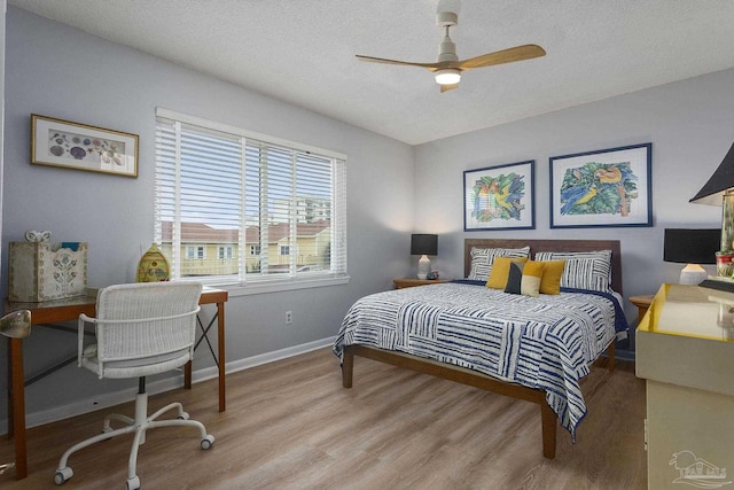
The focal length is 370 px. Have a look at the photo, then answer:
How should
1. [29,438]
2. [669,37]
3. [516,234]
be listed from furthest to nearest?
[516,234] > [669,37] > [29,438]

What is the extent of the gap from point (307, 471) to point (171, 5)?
9.02 feet

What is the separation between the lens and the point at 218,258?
3.22m

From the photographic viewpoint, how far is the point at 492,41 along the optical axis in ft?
8.41

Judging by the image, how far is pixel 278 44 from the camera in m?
2.62

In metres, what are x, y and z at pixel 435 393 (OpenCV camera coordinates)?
(0.52, 1.12, 2.80)

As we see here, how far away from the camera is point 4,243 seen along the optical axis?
7.22ft

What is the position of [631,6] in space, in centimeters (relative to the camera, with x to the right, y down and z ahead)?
(158, -143, 221)

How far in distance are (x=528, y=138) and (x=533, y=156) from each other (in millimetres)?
230

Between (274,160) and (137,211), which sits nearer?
(137,211)

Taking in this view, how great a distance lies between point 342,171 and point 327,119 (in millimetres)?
586

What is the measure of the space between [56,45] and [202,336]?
7.13 ft

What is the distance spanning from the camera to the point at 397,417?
7.91 feet

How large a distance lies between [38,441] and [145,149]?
6.43 ft

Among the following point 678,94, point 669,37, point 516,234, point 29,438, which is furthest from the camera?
point 516,234

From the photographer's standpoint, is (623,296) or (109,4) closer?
(109,4)

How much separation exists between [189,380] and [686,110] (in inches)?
189

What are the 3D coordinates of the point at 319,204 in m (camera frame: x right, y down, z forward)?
(-0.53, -0.44, 4.07)

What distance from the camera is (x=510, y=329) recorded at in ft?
7.17

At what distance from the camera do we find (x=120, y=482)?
1.75 metres

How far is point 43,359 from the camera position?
2.31 m

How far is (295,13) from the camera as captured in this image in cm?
228

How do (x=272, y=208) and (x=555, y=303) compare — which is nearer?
(x=555, y=303)
